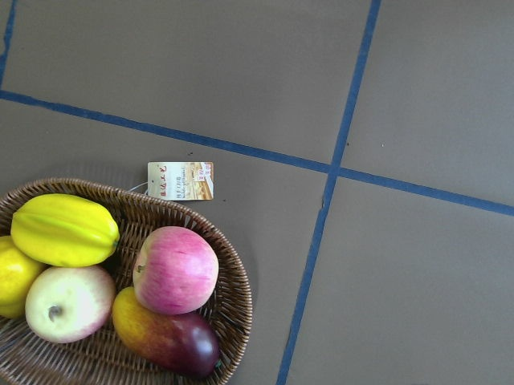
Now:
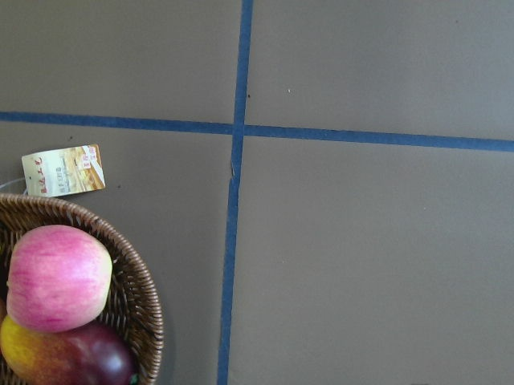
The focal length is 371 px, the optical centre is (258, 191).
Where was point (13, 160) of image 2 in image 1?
[139, 164]
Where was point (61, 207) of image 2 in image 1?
[185, 212]
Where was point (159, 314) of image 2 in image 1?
[250, 313]
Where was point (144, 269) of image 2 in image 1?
[245, 275]
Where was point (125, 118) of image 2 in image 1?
[240, 144]
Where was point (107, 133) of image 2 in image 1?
[222, 154]
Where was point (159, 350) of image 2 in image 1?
[245, 343]
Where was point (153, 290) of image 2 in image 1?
[249, 293]
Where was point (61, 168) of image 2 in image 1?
[181, 178]
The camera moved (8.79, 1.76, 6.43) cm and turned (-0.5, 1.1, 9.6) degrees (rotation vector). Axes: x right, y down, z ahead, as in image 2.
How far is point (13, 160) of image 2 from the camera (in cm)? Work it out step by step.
Same point in image 1: (139, 164)
Lens distortion: small
With the camera's turn undone = (139, 164) rotated by (0.5, -1.1, -9.6) degrees = (128, 182)
Shift in x = 128 − 13 = 115 px
Pixels from centre = 128 − 258 = -130 px
Depth = (focal length × move right − pixels from centre × move ahead) / shift = (371 × 8.79 − (-130) × 6.43) / 115 = (3261.09 − (-835.9)) / 115 = 4096.99 / 115 = 35.6 cm
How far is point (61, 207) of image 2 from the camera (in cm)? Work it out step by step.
Same point in image 1: (185, 212)
Lens distortion: small
With the camera's turn undone = (185, 212) rotated by (0.5, -1.1, -9.6) degrees = (182, 221)
Shift in x = 182 − 61 = 121 px
Pixels from centre = 182 − 258 = -76 px
Depth = (focal length × move right − pixels from centre × move ahead) / shift = (371 × 8.79 − (-76) × 6.43) / 121 = (3261.09 − (-488.68)) / 121 = 3749.77 / 121 = 31.0 cm
